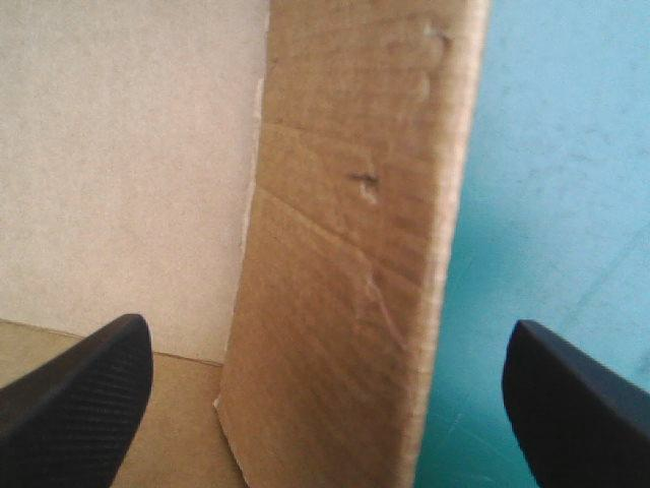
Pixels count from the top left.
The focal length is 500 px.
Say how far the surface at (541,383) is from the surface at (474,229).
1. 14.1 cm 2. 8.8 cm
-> 2
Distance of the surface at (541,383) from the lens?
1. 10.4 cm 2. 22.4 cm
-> 1
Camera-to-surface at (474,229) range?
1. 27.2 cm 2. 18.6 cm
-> 2
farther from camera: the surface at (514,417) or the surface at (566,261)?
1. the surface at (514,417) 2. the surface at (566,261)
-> 2
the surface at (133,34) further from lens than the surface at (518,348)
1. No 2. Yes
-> 2
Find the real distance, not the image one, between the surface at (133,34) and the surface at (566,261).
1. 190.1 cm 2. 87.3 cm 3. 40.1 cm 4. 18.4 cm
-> 4
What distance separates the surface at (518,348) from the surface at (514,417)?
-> 1.6 cm
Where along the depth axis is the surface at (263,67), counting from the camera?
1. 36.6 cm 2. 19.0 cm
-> 2
